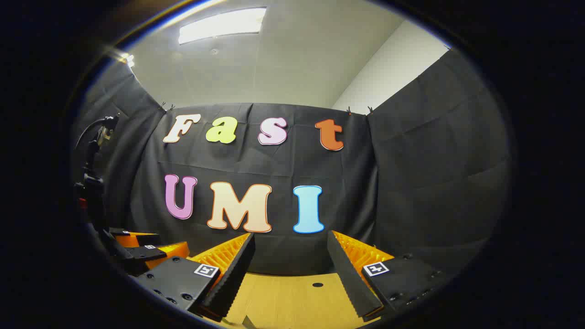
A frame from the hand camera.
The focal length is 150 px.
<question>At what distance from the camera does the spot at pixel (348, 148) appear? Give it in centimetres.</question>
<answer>47.5 cm</answer>
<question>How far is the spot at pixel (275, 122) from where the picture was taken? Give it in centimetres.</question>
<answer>48.3 cm</answer>
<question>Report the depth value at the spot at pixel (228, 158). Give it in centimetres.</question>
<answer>40.6 cm</answer>
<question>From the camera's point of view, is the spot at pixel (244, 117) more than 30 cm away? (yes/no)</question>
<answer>Yes</answer>
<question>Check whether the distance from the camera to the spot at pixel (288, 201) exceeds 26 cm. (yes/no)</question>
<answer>Yes</answer>
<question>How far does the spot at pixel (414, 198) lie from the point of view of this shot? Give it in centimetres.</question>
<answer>29.2 cm</answer>
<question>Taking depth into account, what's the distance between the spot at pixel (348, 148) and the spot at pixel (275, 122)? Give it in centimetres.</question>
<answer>27.1 cm</answer>
